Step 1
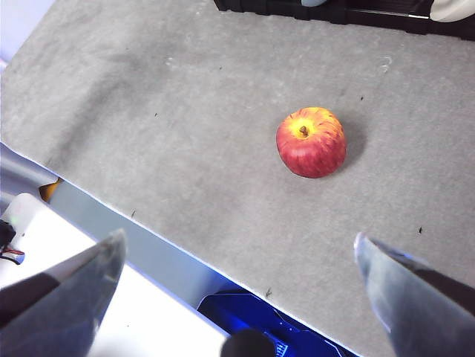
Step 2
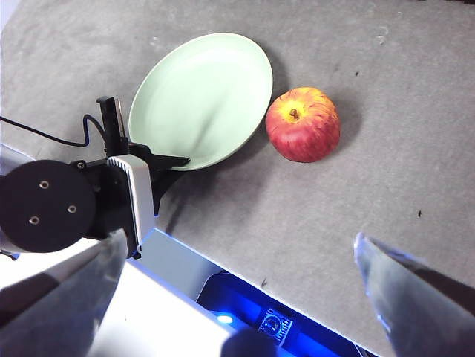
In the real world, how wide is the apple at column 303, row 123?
6.8 centimeters

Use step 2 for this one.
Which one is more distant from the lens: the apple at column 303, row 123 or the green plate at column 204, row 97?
the green plate

